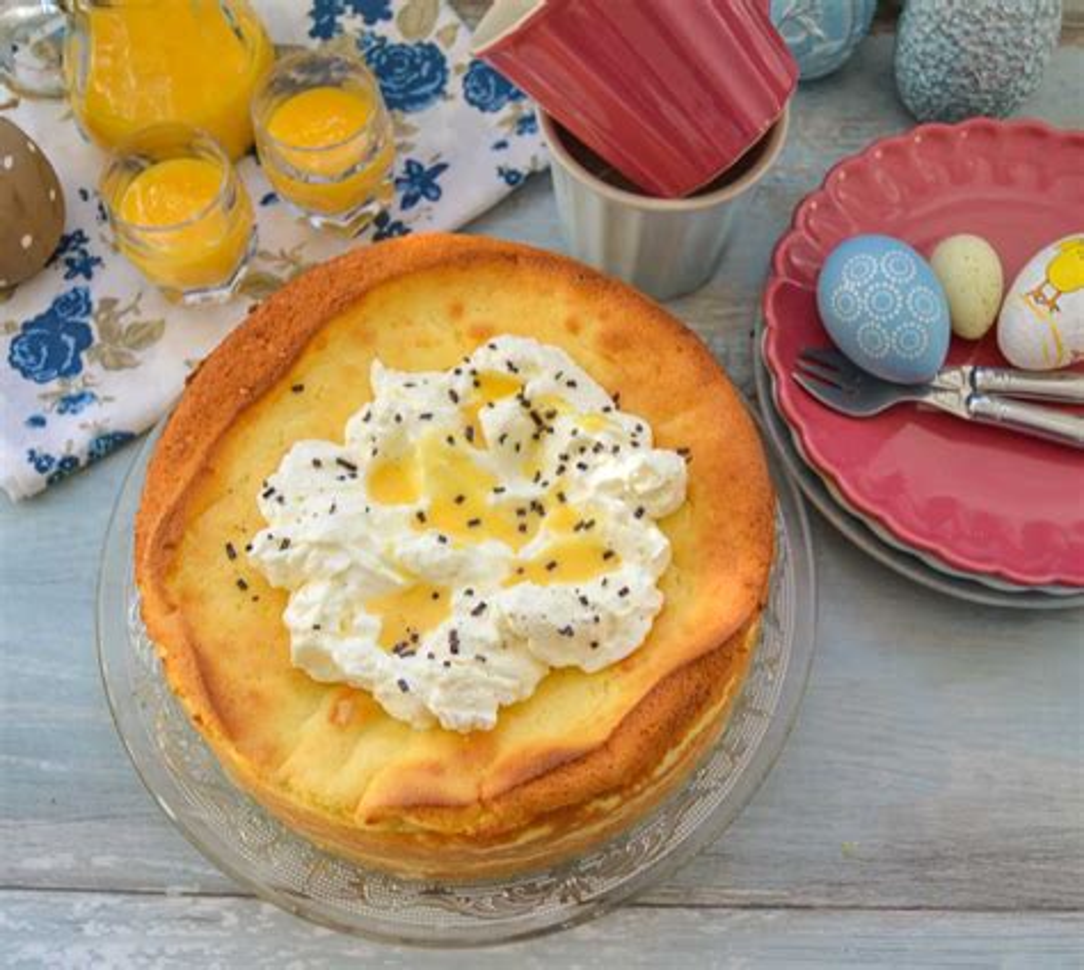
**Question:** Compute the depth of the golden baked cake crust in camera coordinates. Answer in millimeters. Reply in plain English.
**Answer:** Estimated at 744 millimeters.

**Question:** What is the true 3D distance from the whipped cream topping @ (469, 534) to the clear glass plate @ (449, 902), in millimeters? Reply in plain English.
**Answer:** They're about 143 millimeters apart.

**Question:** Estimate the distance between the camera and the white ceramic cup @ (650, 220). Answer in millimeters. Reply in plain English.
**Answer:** 836 millimeters from the camera.

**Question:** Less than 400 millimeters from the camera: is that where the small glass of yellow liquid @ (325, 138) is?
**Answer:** No.

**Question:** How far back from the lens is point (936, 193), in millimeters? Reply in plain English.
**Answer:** The camera is 880 millimeters from point (936, 193).

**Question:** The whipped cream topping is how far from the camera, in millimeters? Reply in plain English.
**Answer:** About 767 millimeters from the camera.

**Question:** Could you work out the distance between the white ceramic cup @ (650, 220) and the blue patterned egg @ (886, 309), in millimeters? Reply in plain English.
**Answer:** approx 105 millimeters

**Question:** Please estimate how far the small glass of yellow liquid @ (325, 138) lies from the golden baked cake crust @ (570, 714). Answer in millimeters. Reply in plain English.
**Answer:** About 305 millimeters.

